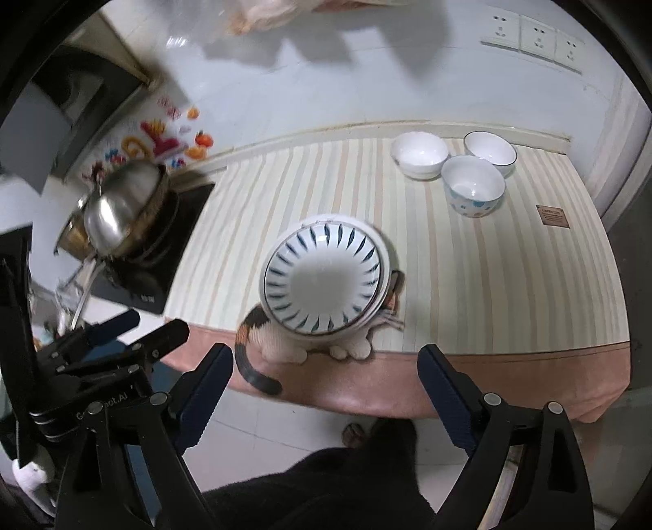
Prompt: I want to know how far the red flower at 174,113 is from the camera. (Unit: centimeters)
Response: 47 centimeters

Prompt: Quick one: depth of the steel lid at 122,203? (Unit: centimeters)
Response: 42 centimeters

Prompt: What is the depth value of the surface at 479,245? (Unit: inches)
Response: 14 inches

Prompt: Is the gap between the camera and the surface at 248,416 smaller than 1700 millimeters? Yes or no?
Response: Yes

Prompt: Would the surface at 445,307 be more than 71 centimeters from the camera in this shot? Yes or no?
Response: No

